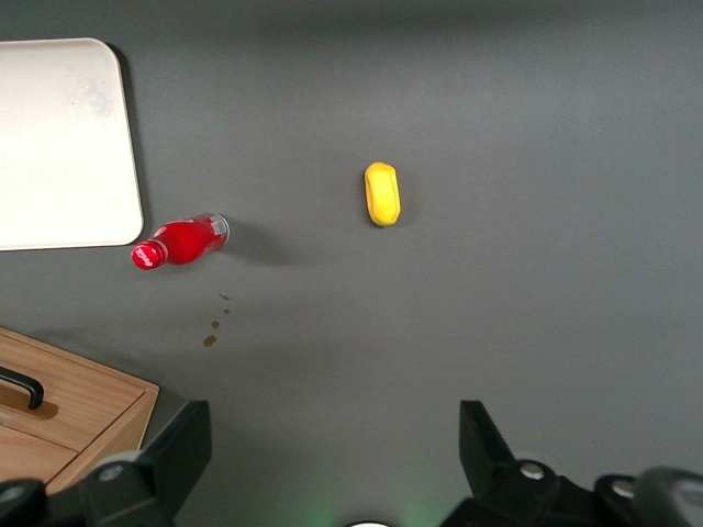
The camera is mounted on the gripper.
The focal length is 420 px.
> I'd like to know the distance between the spot at column 447, row 41 and the spot at column 328, row 200. [centimetres] Reply in plain English.
It's about 25.7 centimeters.
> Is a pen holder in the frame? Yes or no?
no
> What's the depth of the coke bottle at pixel column 181, row 243 in this frame? [centimetres] Reply in plain English. Write None for anything that's not in the picture.
I'd estimate 46.4 centimeters.
> What's the extra depth of the spot at column 23, row 92 beyond the spot at column 138, row 466? [centimetres] Reply in plain English.
I'd say 45.3 centimeters.
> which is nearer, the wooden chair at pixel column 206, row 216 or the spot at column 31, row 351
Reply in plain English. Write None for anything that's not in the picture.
None
